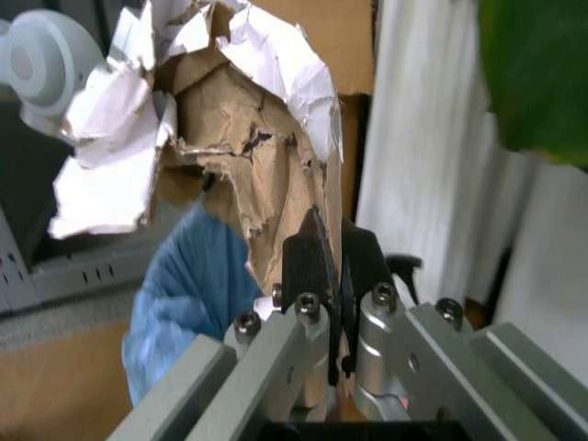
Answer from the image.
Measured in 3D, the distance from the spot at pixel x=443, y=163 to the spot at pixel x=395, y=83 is 13.7 centimetres.
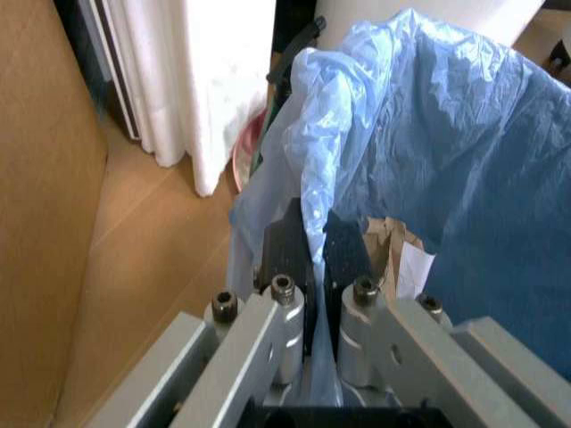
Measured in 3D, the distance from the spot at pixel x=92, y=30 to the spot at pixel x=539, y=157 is 59.9 centimetres.
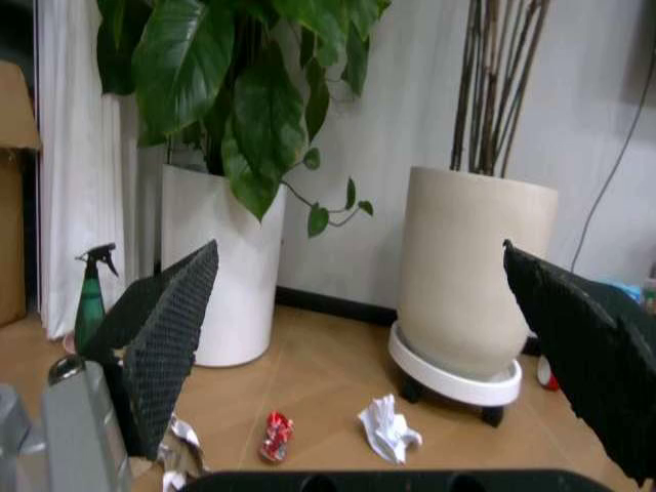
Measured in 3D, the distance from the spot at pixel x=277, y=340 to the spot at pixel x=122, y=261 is 52.0 centimetres.
